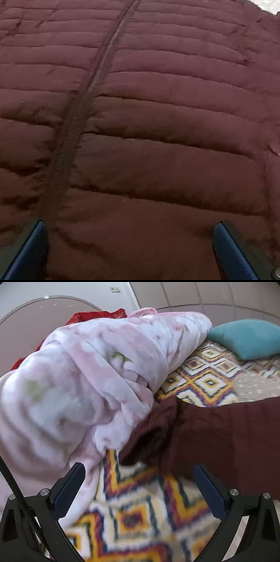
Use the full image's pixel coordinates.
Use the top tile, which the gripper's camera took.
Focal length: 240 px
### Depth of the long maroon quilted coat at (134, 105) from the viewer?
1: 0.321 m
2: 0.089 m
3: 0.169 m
3

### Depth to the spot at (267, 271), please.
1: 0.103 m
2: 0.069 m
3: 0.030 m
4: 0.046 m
2

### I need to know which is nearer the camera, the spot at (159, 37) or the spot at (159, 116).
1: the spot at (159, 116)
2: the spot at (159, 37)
1

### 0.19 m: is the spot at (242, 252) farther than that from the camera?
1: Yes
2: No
2

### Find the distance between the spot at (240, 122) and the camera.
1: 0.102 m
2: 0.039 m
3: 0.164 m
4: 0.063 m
3

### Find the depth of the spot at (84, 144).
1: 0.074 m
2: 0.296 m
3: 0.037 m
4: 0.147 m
4

